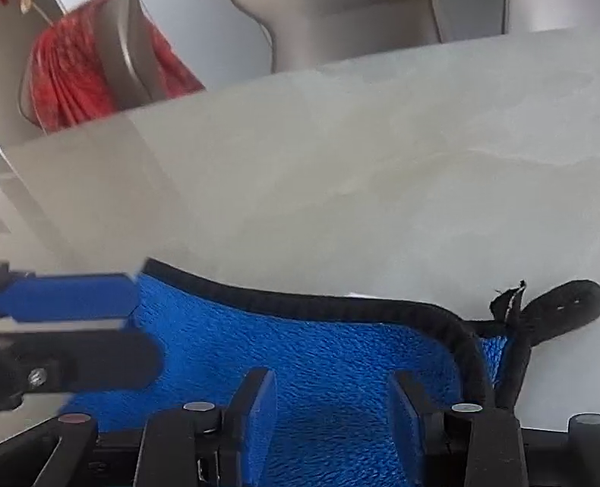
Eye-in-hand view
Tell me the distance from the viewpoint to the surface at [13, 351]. Approximately 14.6 cm.
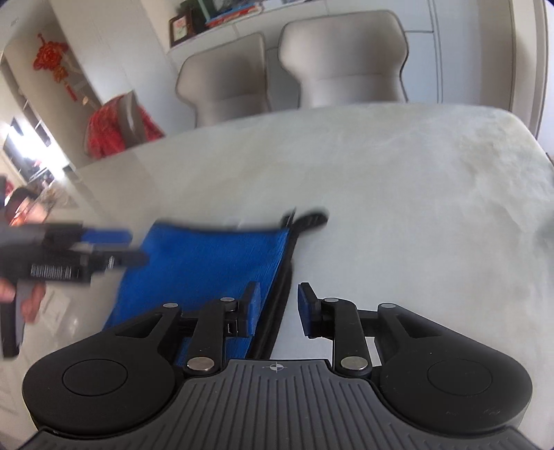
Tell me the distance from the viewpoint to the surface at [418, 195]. Approximately 24.1 cm.
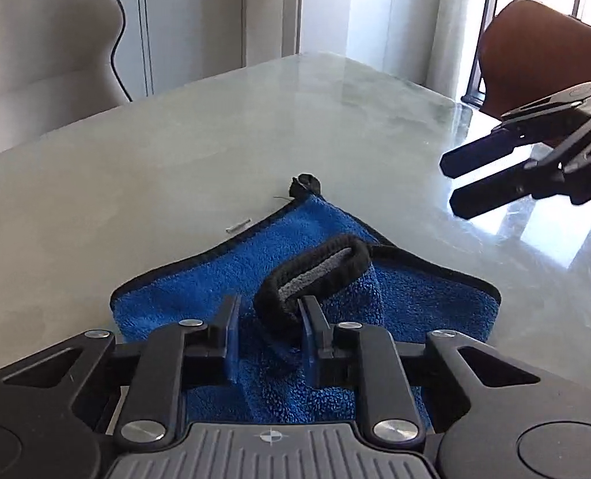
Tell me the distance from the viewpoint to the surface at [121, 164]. Approximately 38.7 cm.
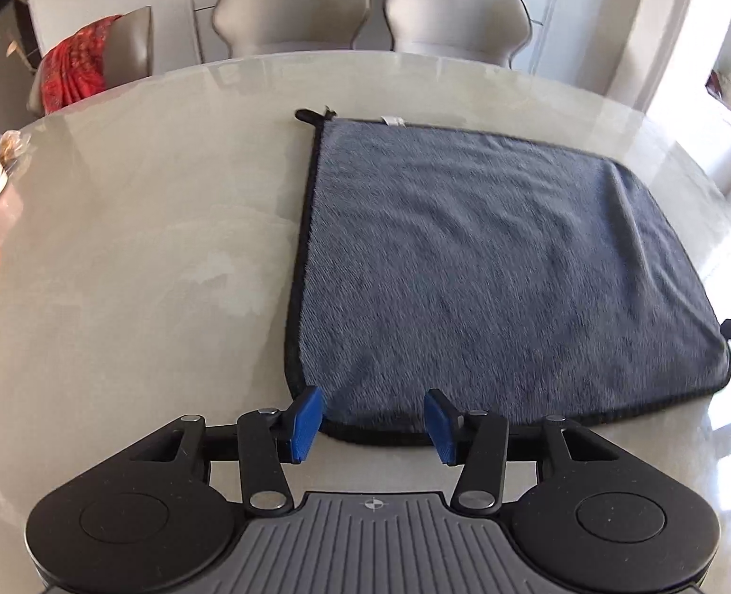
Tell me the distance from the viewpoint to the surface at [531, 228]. Approximately 24.5 cm.
